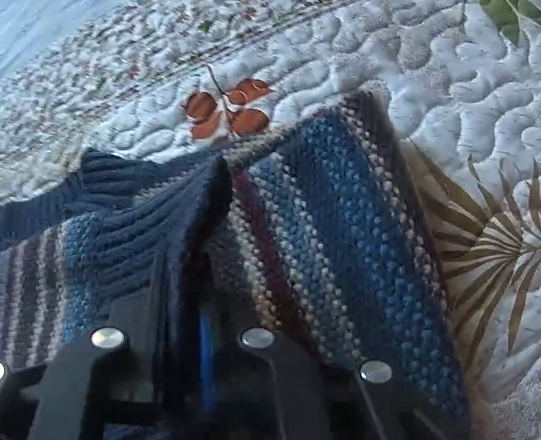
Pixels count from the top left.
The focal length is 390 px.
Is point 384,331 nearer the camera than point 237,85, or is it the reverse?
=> point 384,331
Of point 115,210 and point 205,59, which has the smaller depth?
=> point 115,210
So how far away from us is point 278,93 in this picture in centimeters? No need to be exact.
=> 22
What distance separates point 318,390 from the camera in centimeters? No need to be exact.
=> 7
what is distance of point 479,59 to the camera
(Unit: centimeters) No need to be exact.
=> 18
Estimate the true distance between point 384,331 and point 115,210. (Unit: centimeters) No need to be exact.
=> 16
